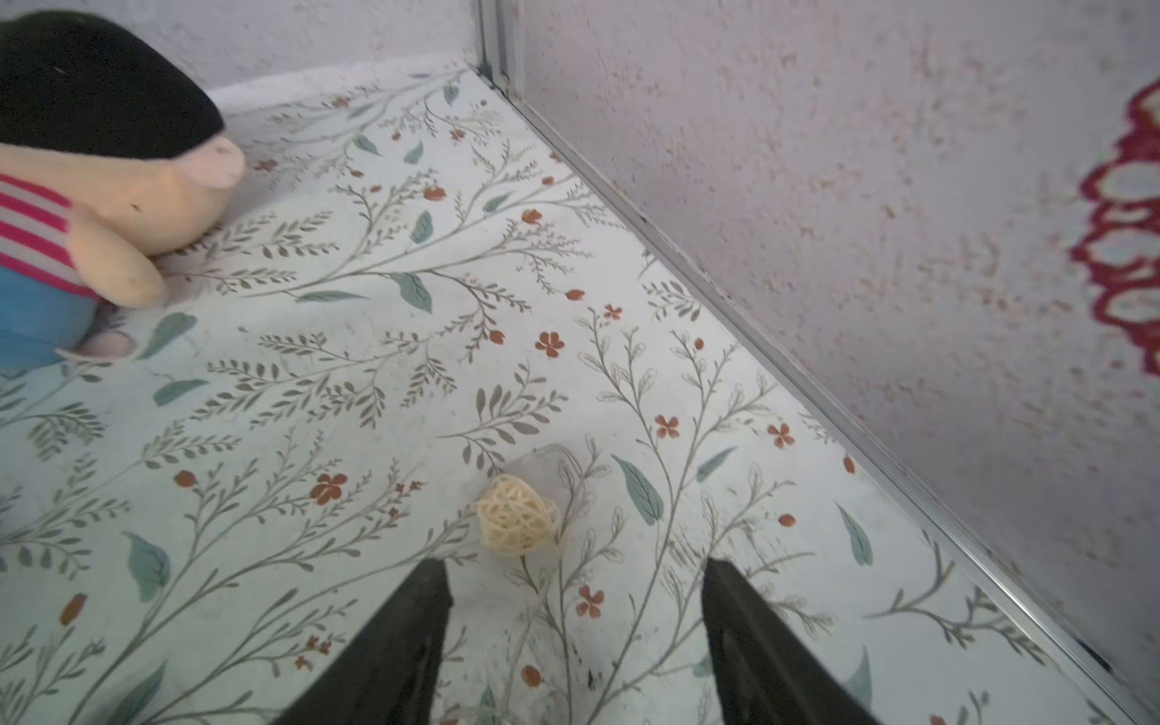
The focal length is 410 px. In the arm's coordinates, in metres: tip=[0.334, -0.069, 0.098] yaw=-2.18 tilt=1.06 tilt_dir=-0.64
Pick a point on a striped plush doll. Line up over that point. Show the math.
Striped plush doll: pixel (122, 167)
Spot straight below the gripper: (565, 614)
Gap right in the picture ≈ -0.221 m
Gap up in the picture ≈ 0.165 m
Picture right, in the arm's axes = (cos(yaw), sin(yaw)) = (cos(-2.18), sin(-2.18)) = (-0.572, -0.820)
Picture up, in the arm's axes = (-sin(yaw), cos(yaw)) = (0.820, -0.572)
Move = gap right · picture right + gap up · picture up = -0.221 · (-0.572, -0.820) + 0.165 · (0.820, -0.572) = (0.262, 0.087) m
New position = tip + move = (0.334, -0.069) + (0.262, 0.087) = (0.596, 0.018) m
Distance to move = √(0.262² + 0.087²) = 0.276 m
Lined up already (within 0.02 m)? 0.276 ≥ 0.02, so no
